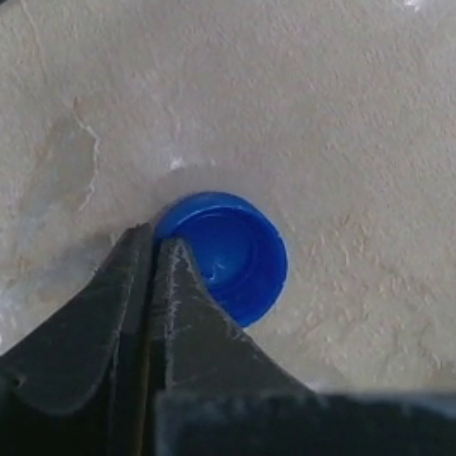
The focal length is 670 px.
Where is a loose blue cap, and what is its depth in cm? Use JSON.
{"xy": [223, 258], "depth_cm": 15.8}
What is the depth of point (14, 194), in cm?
14.9
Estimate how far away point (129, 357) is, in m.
0.082
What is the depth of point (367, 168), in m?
0.165
